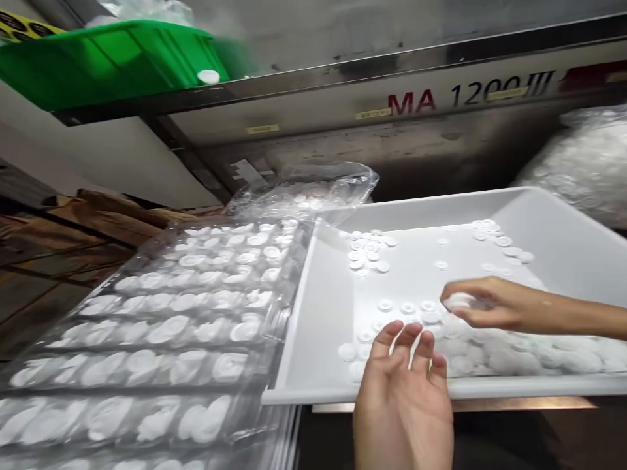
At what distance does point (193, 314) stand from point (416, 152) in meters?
0.60

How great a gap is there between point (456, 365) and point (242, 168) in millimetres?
658

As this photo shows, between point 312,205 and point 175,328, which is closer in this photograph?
point 175,328

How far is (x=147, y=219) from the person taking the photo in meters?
1.41

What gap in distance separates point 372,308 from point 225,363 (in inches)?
8.29

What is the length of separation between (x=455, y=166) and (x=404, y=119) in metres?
0.22

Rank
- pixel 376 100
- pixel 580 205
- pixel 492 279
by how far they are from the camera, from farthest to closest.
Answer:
pixel 376 100
pixel 580 205
pixel 492 279

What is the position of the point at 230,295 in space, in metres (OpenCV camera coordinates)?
(-0.112, 0.114, 0.330)

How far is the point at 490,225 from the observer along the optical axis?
0.40 m

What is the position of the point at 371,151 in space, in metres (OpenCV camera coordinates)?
(0.143, -0.272, 0.492)

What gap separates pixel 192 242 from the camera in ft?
1.55

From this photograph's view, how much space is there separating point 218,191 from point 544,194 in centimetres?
78.1

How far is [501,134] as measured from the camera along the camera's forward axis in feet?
1.33

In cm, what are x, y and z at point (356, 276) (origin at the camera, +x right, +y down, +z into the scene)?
(8.5, 10.8, 40.2)

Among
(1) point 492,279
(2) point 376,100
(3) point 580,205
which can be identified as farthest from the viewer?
(2) point 376,100

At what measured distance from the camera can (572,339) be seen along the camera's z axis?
215mm

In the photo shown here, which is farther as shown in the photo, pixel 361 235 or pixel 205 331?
pixel 361 235

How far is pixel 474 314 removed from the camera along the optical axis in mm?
168

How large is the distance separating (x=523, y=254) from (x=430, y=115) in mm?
429

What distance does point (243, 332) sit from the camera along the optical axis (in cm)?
27.9

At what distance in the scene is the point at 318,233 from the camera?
0.45 metres

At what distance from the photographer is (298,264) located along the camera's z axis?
36.6 centimetres
